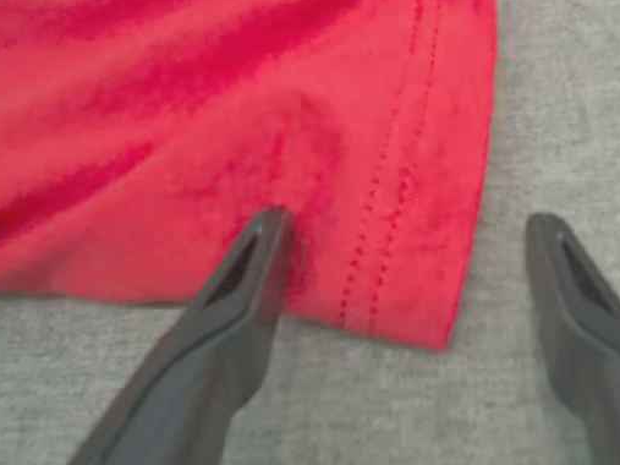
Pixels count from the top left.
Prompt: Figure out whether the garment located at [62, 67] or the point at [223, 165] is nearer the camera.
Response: I'd say the point at [223, 165].

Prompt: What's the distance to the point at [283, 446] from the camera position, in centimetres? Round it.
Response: Around 10 centimetres.

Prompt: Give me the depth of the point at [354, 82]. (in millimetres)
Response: Roughly 121 millimetres.

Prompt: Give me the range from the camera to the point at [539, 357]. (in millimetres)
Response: Approximately 91 millimetres.

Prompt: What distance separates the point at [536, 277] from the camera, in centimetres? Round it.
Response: 9 centimetres from the camera.

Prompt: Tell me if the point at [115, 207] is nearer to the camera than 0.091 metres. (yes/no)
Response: No

